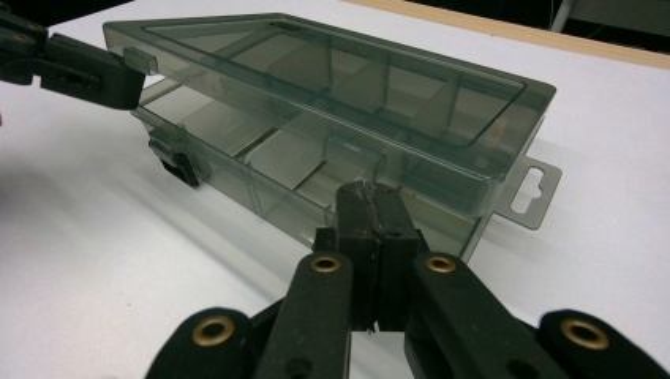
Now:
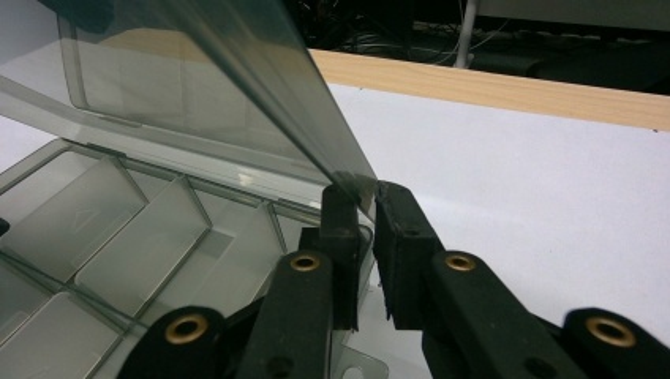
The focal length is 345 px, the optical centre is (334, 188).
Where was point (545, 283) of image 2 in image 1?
[664, 174]
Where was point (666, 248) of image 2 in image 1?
out of view
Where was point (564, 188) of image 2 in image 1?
out of view
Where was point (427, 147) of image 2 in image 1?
[557, 81]
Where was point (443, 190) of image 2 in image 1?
[573, 109]
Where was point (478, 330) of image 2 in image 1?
on the gripper
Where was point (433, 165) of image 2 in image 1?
[563, 92]
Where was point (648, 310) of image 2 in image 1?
out of view
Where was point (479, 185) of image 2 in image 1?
[605, 110]
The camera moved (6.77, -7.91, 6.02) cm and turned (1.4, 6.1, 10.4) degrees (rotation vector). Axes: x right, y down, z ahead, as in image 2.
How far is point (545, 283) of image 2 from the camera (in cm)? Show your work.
In image 1: (664, 174)
Lens distortion: small
With the camera's turn undone = (664, 174) rotated by (-1.4, -6.1, -10.4) degrees = (593, 132)
Parallax in y = 132 - 283 = -151 px
Pixels from centre = 132 - 188 = -56 px
Depth = (focal length * move down - pixels from centre * move ahead) / parallax = (345 * (-7.91) - (-56) * 6.02) / (-151) = (-2728.95 - (-337.12)) / (-151) = -2391.83 / (-151) = 15.8 cm
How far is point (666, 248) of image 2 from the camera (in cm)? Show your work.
In image 1: out of view, so can't triangulate
Estimated depth: about 16.3 cm
